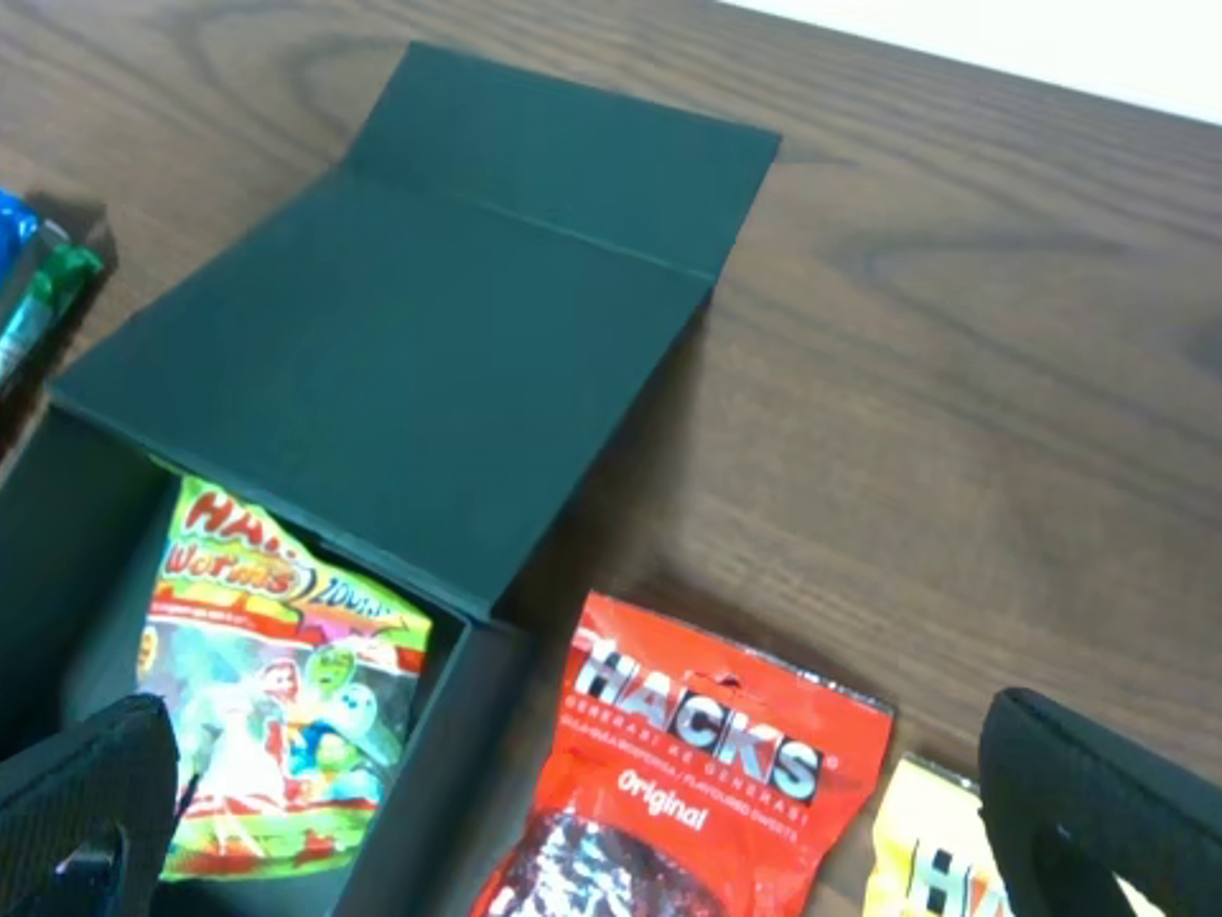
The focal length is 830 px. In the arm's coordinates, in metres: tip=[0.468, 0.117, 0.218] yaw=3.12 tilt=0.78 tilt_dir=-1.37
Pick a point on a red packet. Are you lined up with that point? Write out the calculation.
Red packet: pixel (716, 752)
Going straight down, the gripper lands at: (692, 742)
Offset right in the image ≈ 0.008 m
Offset up in the image ≈ -0.004 m
Image right, in the arm's axes = (cos(yaw), sin(yaw)) = (cos(3.12), sin(3.12)) = (-1.000, 0.022)
Image up, in the arm's axes = (-sin(yaw), cos(yaw)) = (-0.022, -1.000)
Move = offset right · image right + offset up · image up = 0.008 · (-1.000, 0.022) + (-0.004) · (-0.022, -1.000) = (-0.008, 0.004) m
New position = tip + move = (0.468, 0.117) + (-0.008, 0.004) = (0.460, 0.121) m
Distance to move = √((-0.008)² + 0.004²) = 0.009 m
Lined up (within 0.02 m)? 0.009 < 0.02, so yes
